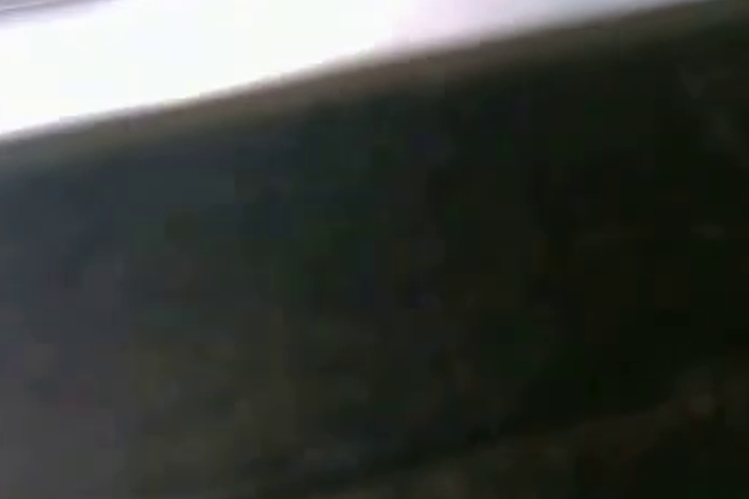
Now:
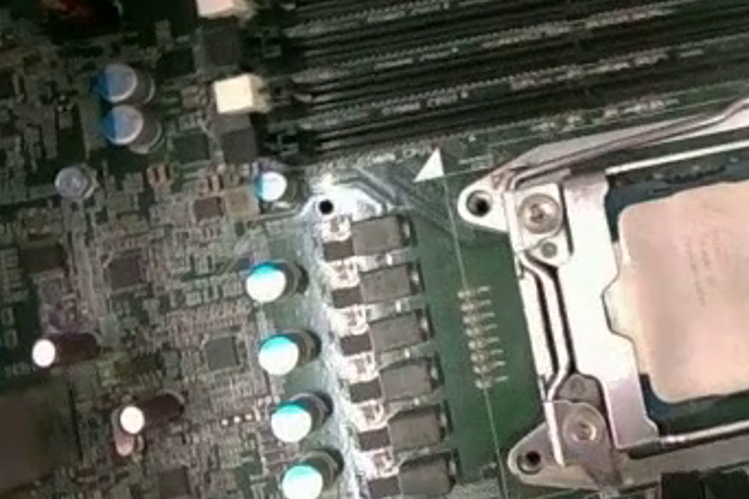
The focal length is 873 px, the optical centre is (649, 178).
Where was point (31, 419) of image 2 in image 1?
out of view
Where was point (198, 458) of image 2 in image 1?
out of view
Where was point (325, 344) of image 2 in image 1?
out of view
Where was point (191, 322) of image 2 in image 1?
out of view
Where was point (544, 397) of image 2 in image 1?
out of view
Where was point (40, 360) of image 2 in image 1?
out of view
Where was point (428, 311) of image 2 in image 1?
out of view
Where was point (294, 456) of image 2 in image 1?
out of view
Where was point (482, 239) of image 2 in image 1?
out of view
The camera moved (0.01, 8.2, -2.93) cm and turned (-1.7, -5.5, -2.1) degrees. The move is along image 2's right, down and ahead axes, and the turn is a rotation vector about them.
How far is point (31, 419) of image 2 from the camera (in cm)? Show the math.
Same point in image 1: out of view, so can't triangulate
Depth: about 16.5 cm
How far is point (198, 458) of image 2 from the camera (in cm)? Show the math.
Same point in image 1: out of view, so can't triangulate
Depth: about 17.9 cm
